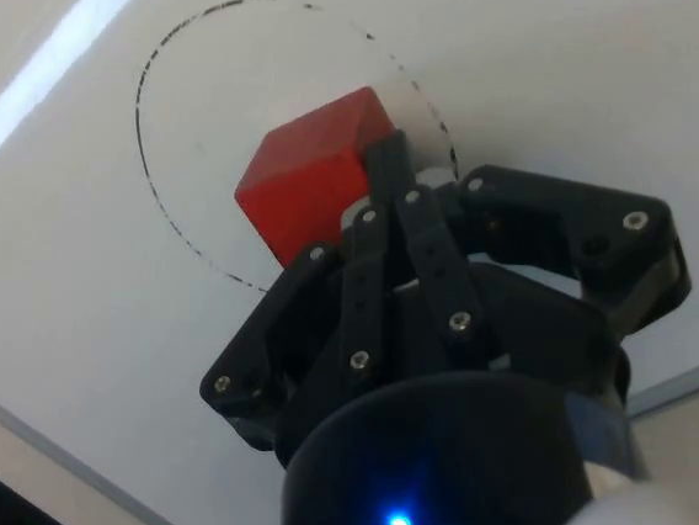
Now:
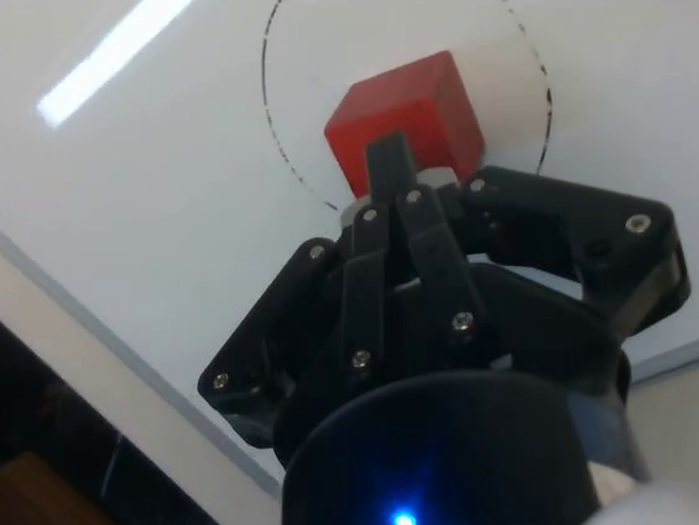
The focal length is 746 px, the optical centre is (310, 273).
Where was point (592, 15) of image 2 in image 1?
[489, 68]
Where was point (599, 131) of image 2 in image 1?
hidden
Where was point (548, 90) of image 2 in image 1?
[451, 149]
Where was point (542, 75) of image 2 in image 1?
[443, 134]
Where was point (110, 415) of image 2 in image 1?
[31, 501]
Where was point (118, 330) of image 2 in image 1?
[25, 417]
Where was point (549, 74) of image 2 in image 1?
[449, 133]
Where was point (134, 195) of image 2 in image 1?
[19, 278]
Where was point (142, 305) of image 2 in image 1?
[46, 389]
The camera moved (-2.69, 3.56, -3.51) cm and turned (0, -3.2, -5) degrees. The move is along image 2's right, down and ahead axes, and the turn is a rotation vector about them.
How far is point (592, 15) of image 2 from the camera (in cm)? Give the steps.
Same point in image 1: (489, 68)
Lens distortion: small
Corrected for the turn = (489, 68) rotated by (0, 3.2, 5) degrees = (551, 83)
Parallax in y = 83 - 15 = 68 px
Pixels from centre = 83 - 273 = -190 px
Depth = (focal length · move down - pixels from centre · move ahead) / parallax = (746 · 3.56 - (-190) · (-3.51)) / 68 = (2655.76 - 666.9) / 68 = 1988.86 / 68 = 29.2 cm
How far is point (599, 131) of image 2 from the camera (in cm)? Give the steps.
Same point in image 1: hidden, so can't triangulate
Depth ≈ 32.7 cm
